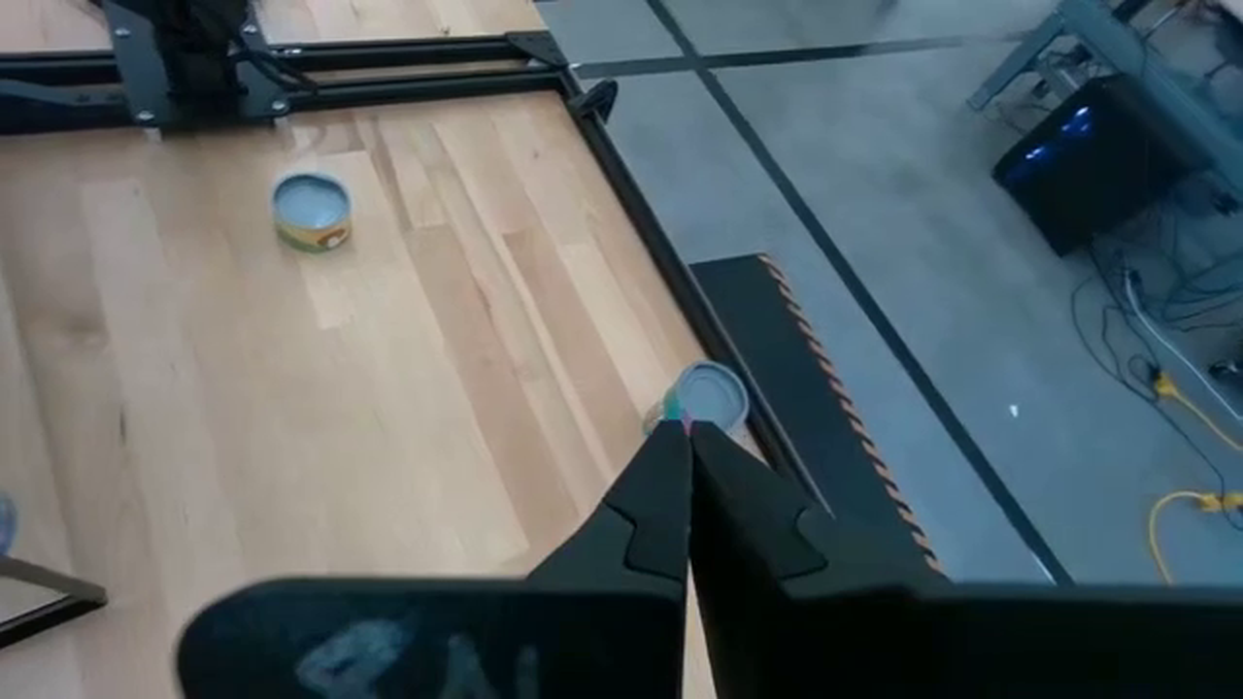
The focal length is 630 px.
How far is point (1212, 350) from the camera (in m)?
2.541
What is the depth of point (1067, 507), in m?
1.895
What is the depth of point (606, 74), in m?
2.161
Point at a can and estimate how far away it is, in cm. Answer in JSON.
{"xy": [307, 195], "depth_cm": 55.1}
